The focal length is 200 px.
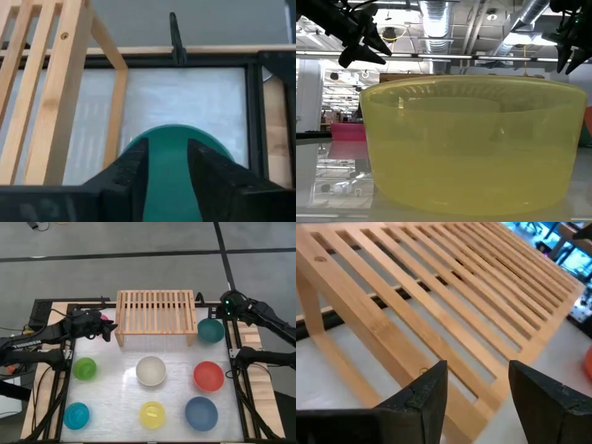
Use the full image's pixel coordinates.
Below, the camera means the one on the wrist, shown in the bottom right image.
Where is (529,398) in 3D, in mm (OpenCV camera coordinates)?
(35, 27, 79)

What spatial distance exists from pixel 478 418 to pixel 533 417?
0.244 feet

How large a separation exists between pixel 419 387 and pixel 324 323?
322 millimetres

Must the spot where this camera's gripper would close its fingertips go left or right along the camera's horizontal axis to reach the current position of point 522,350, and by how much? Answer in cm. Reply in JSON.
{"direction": "right", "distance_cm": 6.1}

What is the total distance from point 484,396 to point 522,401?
0.240 ft

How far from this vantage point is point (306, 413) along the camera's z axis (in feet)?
0.121

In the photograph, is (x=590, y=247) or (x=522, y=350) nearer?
(x=522, y=350)

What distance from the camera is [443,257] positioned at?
10.09 inches

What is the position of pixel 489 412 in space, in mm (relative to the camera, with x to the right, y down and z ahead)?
(35, 60, 149)

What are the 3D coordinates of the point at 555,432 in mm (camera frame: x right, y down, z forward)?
(36, 32, 62)

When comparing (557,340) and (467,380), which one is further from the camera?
(557,340)

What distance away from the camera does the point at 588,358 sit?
0.460 m

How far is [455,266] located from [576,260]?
355.6 cm

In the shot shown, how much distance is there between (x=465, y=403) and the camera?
148 millimetres

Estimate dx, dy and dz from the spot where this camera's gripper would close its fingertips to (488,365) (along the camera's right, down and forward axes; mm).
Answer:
(21, 9, 67)

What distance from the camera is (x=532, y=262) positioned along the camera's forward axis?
362 millimetres

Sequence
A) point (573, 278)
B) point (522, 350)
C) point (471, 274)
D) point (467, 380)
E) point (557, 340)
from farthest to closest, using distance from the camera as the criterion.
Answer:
point (557, 340) → point (573, 278) → point (471, 274) → point (522, 350) → point (467, 380)

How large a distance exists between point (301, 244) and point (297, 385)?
0.606ft

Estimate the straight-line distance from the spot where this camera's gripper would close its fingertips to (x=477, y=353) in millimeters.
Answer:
71

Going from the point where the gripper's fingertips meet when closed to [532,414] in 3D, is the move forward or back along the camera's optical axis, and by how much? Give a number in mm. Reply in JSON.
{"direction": "back", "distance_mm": 31}

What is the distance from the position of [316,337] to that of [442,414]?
0.308m

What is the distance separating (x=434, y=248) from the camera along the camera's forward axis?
0.868ft

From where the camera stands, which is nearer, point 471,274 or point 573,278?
point 471,274

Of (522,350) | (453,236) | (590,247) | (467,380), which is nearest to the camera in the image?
(467,380)

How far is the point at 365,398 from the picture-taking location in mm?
292

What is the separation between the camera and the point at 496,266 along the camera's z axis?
299 mm

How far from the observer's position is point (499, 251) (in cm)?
34.0
